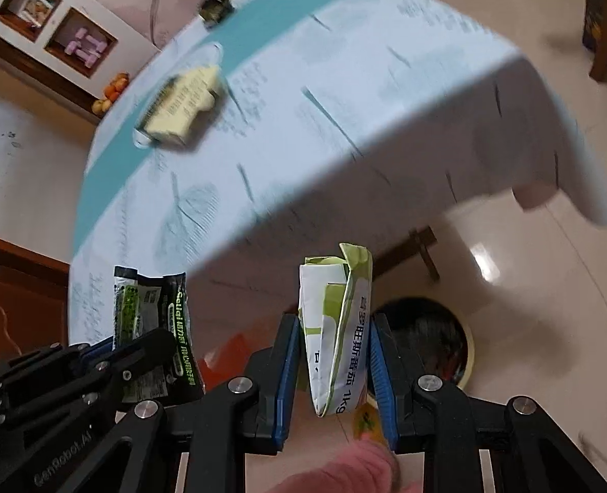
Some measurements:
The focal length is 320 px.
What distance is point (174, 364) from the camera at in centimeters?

about 17.6 centimetres

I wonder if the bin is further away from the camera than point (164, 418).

yep

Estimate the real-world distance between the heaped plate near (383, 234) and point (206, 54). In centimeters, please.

not in this picture

